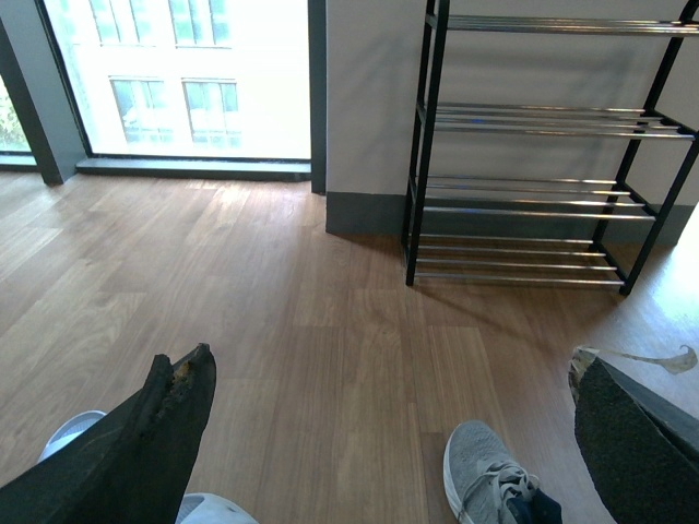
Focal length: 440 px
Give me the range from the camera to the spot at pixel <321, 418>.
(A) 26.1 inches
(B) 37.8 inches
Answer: (A) 26.1 inches
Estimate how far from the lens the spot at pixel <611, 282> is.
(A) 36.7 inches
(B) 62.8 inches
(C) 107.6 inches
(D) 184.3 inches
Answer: (A) 36.7 inches
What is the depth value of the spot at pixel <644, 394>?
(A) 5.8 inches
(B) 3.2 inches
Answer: (B) 3.2 inches
